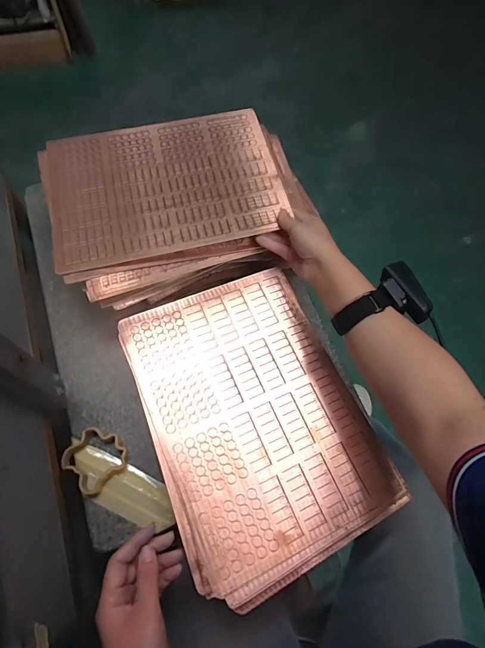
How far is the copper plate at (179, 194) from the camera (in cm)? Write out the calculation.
Endpoints: (50, 213), (280, 175)
True size ≈ 34.4 cm
Size in the image = √((280 - 50)² + (213 - 175)²) = 233 px
Focal length ≈ 360 px
Depth = focal length · true size / size in the image = 360 · 34.4 / 233 = 53.2 cm
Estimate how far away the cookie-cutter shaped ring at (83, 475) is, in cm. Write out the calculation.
Endpoints: (80, 489), (124, 446)
True size ≈ 8.3 cm
Size in the image = √((124 - 80)² + (489 - 446)²) = 62 px
Depth = focal length · true size / size in the image = 360 · 8.3 / 62 = 48.2 cm
